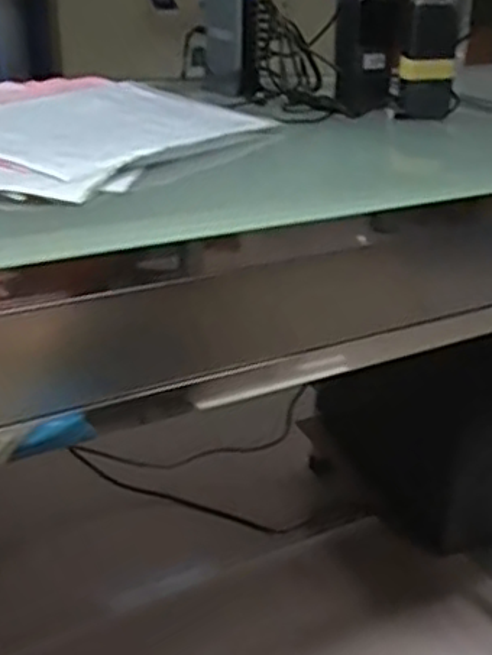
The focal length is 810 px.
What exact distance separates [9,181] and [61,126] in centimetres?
16.4

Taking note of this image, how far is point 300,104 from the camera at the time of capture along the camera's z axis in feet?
3.295

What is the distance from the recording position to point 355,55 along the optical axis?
0.988 meters

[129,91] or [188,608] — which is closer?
[129,91]

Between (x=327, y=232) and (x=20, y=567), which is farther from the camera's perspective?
(x=20, y=567)

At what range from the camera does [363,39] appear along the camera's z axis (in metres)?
0.982

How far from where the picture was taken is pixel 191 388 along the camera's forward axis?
2.189 feet

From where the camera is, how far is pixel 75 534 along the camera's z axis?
1.473 metres

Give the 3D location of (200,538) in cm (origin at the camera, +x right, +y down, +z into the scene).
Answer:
(-8.4, 39.6, 153.5)

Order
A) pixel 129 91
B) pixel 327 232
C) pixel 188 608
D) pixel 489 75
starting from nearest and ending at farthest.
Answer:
pixel 327 232, pixel 129 91, pixel 188 608, pixel 489 75

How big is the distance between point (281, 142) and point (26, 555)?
0.924 meters

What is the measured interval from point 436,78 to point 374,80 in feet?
0.277

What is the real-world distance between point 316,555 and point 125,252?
0.784 meters

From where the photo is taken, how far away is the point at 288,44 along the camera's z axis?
1009mm

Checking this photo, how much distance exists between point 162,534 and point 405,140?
0.893 meters

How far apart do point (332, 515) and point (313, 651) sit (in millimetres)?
200

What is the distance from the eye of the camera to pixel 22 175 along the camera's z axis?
645 millimetres

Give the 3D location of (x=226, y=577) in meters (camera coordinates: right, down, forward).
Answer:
(-0.028, 0.367, 1.196)

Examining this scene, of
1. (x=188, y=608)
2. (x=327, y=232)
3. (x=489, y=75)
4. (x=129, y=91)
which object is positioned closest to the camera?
(x=327, y=232)

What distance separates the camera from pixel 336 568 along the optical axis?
1220 mm

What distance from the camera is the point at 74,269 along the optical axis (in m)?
0.569

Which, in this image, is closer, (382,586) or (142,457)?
(382,586)

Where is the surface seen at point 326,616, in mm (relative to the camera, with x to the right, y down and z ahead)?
(121, 436, 1216)
